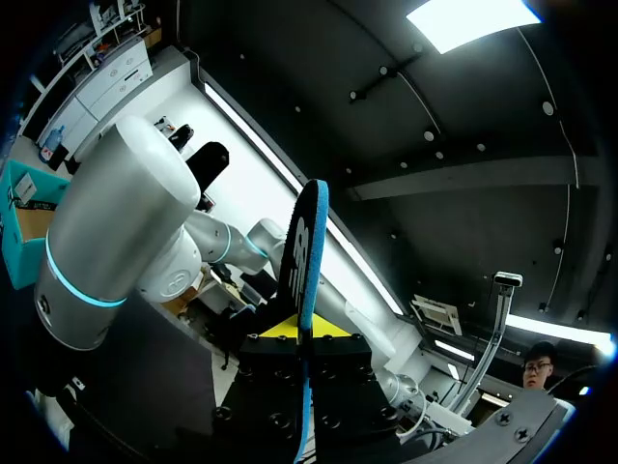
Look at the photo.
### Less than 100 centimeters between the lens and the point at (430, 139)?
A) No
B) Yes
A

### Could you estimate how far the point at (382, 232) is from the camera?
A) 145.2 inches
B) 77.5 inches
A

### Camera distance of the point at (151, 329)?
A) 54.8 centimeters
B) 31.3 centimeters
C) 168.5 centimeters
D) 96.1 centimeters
A

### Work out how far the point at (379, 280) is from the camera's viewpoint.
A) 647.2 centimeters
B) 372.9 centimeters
B

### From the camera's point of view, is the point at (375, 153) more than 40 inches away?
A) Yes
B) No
A

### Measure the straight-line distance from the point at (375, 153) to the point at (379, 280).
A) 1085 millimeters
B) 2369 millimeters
B

